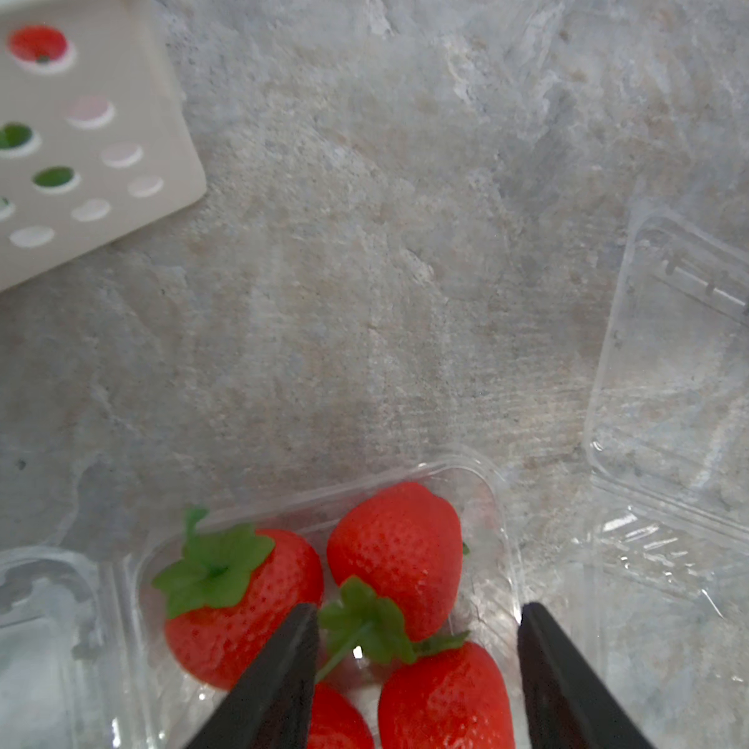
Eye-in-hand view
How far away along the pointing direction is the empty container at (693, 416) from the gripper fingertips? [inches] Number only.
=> 3.6
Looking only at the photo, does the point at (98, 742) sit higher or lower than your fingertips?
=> lower
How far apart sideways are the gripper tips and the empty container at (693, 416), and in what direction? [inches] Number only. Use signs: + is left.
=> -4.7
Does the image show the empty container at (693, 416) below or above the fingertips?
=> above
